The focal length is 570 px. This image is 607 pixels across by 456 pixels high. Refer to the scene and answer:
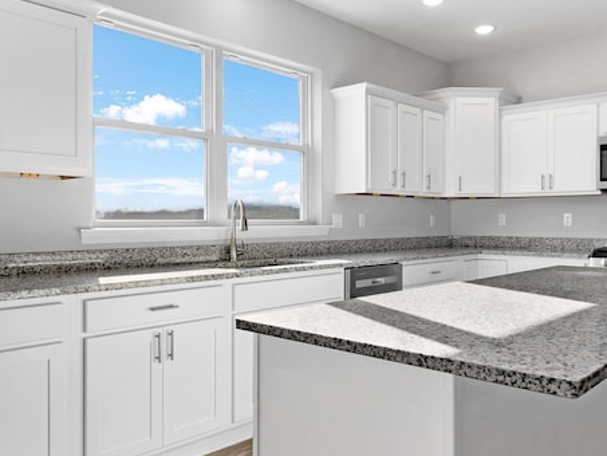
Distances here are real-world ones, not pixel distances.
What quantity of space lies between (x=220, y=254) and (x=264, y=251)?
1.22 ft

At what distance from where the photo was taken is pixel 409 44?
5.03 metres

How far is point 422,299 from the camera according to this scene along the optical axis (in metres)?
1.77

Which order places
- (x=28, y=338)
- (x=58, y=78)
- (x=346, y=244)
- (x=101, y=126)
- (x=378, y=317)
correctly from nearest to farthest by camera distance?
(x=378, y=317) → (x=28, y=338) → (x=58, y=78) → (x=101, y=126) → (x=346, y=244)

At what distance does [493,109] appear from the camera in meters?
4.89

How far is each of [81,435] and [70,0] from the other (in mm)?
1827

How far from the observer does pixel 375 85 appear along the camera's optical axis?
4505 millimetres

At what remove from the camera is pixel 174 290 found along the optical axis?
2.62 metres

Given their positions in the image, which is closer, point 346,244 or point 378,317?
point 378,317

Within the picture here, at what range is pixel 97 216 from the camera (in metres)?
3.11

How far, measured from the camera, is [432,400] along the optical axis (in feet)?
3.76

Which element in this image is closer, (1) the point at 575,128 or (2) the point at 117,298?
(2) the point at 117,298

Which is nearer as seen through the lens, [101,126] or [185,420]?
[185,420]

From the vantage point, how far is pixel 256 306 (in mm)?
2952

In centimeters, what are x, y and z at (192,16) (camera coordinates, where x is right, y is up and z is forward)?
(-65, 124, 345)

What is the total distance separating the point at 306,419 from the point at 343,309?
342mm

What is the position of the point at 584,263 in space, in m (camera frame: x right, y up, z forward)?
(2.15, -0.27, 4.27)

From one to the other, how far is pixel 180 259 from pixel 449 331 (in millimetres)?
2279

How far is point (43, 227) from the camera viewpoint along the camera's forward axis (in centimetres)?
282

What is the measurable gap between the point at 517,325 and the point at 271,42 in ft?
9.93

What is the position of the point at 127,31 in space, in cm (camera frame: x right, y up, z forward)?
(-98, 109, 328)

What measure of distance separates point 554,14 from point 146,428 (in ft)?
13.0

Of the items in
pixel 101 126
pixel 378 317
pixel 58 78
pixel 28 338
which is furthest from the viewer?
pixel 101 126
